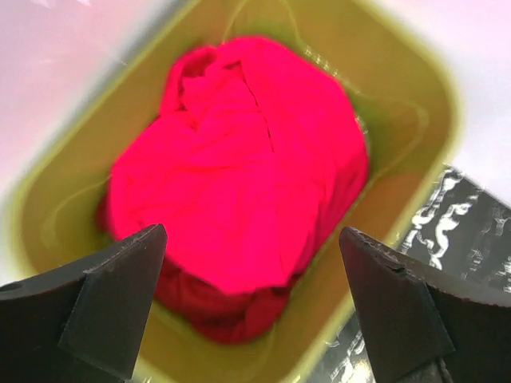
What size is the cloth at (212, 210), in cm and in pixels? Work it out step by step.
Actual span: about 33.0 cm
Edge pixels: (156, 297), (308, 64)
Span in the image = sqrt((308 - 156)^2 + (297 - 64)^2) = 278 px
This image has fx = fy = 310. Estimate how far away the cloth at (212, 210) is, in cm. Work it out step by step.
Distance = focal length * actual span / span in the image = 310 * 33.0 / 278 = 36.8 cm
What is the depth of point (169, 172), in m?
0.345
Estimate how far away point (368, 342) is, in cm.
11.4
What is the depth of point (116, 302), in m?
0.099
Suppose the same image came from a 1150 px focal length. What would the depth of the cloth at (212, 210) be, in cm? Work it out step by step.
Distance = focal length * actual span / span in the image = 1150 * 33.0 / 278 = 136.5 cm
